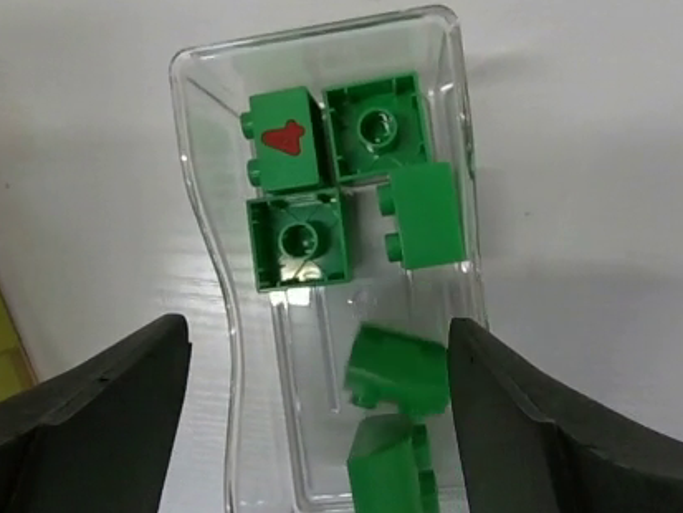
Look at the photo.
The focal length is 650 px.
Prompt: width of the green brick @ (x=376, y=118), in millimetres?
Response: approx. 31mm

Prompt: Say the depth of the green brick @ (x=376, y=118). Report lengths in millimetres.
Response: approx. 213mm

